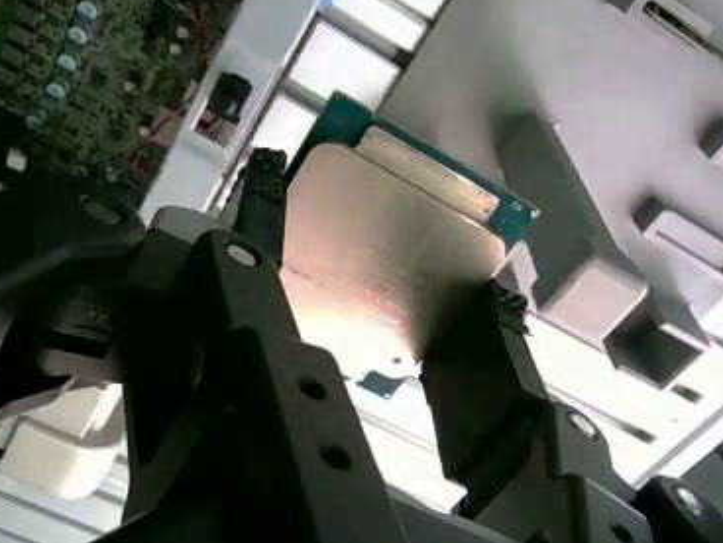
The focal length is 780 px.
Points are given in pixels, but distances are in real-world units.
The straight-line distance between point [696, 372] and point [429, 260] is 0.381 m.
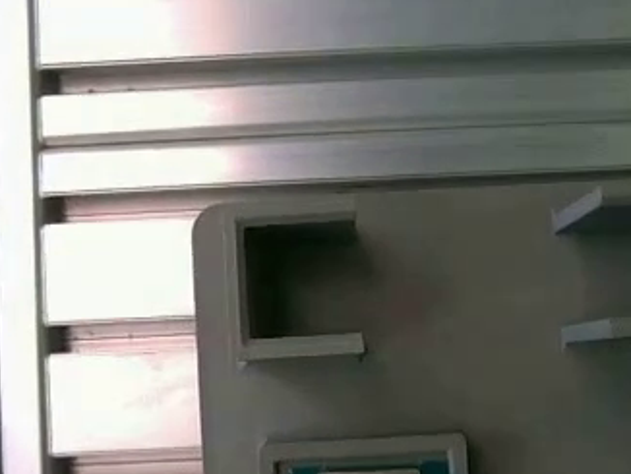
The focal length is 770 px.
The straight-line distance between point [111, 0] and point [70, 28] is 0.015 m.
